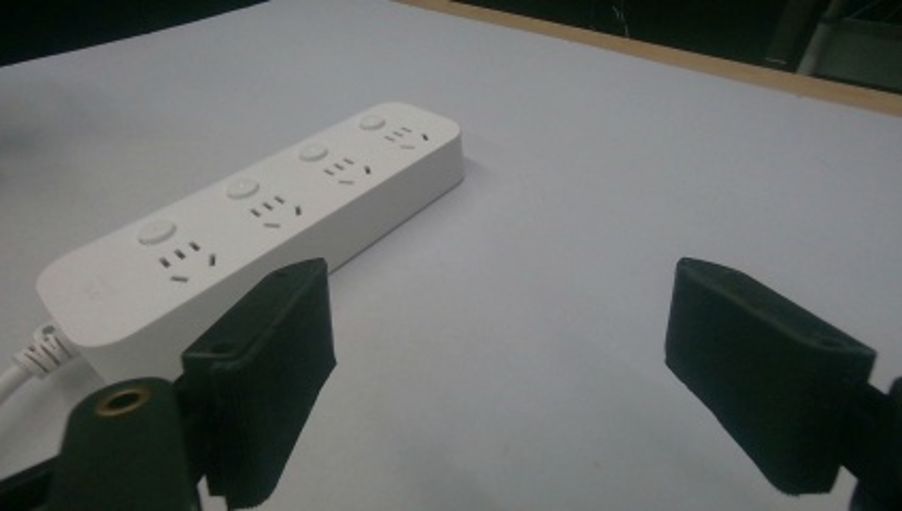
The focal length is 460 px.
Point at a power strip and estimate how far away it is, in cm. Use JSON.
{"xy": [137, 292], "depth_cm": 17.6}
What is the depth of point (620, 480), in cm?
15.0
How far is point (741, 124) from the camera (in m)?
0.33
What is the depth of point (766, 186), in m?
0.27
